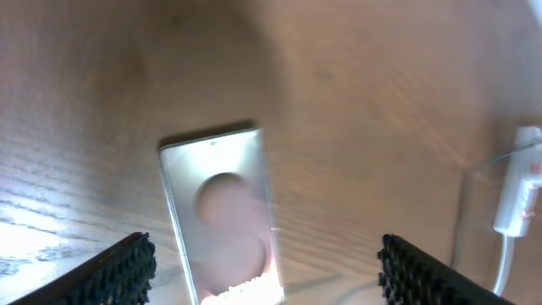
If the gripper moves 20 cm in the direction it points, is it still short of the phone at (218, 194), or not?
No

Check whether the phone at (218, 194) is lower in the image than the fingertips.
No

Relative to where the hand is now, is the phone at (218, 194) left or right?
Left

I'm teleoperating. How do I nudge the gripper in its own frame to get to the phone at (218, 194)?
4.1 cm left, 4.9 cm down and 10.5 cm forward

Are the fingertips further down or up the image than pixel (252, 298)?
Up

